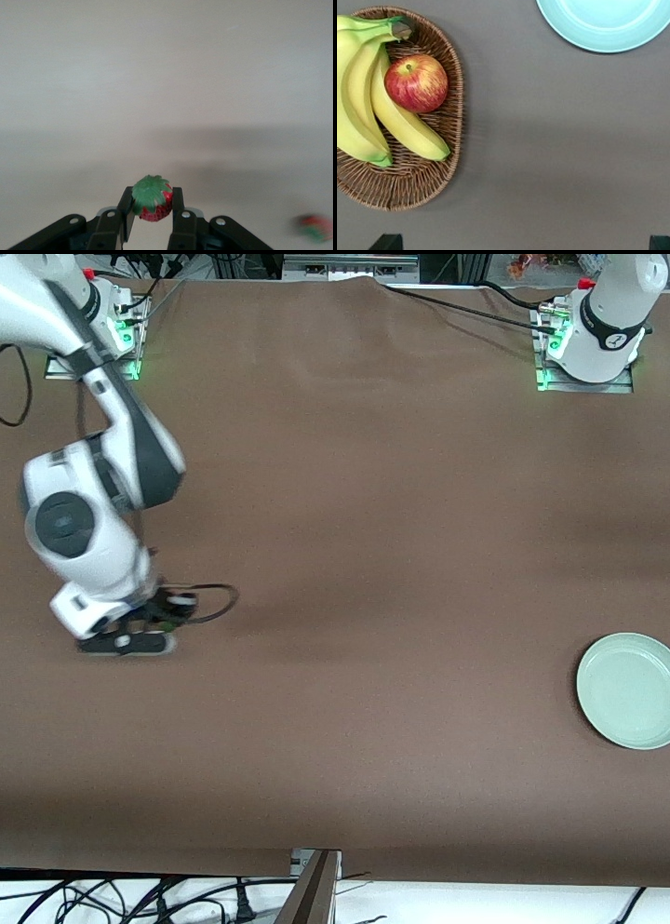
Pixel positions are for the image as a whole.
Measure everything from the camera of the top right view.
The width of the red-yellow apple near (416, 84) is 75 mm.
The actual distance between the red-yellow apple near (416, 84) and the brown wicker basket near (438, 171) is close to 138 mm.
Along the camera's viewing axis, the brown wicker basket near (438, 171) is 579 mm out.
